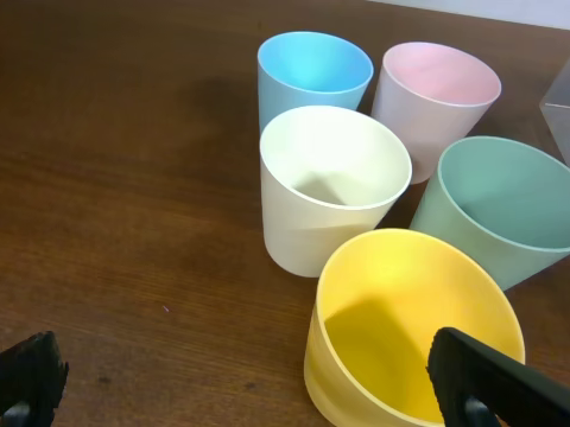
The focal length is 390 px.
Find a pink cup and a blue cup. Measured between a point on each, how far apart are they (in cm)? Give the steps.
Pink cup: pixel (461, 84), depth ≈ 27.5 cm
Blue cup: pixel (314, 67), depth ≈ 28.5 cm
Difference across the image ≈ 10.6 cm
Depth difference = 28.5 − 27.5 = 1.0 cm
Total distance = √(difference across the image² + depth difference²) = √(10.6² + 1.0²) = 10.6 cm
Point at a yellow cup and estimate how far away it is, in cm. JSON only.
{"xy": [404, 286], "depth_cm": 18.4}
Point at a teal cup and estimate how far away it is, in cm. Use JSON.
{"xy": [508, 206], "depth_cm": 23.1}
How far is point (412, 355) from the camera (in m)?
0.198
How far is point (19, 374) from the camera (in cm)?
7.8
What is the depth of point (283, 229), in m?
0.204
